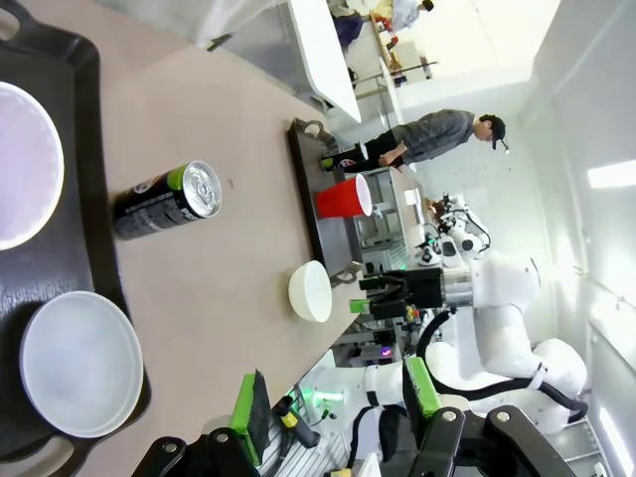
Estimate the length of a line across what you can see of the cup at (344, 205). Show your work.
True span ≈ 7.8 cm
Edge pixels: (337, 184), (349, 217)
Apparent span = sqrt((349 - 337)^2 + (217 - 184)^2) = 35 px
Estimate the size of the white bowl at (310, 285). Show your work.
True span ≈ 10.2 cm
Edge pixels: (310, 261), (310, 320)
Apparent span = 320 - 261 = 59 px
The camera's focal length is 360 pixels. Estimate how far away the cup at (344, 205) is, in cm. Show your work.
Depth = focal length * true span / apparent span = 360 * 7.8 / 35 = 80.2 cm
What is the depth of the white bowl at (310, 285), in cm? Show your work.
Depth = focal length * true span / apparent span = 360 * 10.2 / 59 = 62.2 cm
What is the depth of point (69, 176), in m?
0.28
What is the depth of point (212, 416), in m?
0.40
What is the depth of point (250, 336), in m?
0.52
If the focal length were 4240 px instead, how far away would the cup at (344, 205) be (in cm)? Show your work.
Depth = focal length * true span / apparent span = 4240 * 7.8 / 35 = 944.9 cm
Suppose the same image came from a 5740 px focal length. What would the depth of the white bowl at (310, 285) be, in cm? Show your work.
Depth = focal length * true span / apparent span = 5740 * 10.2 / 59 = 992.3 cm
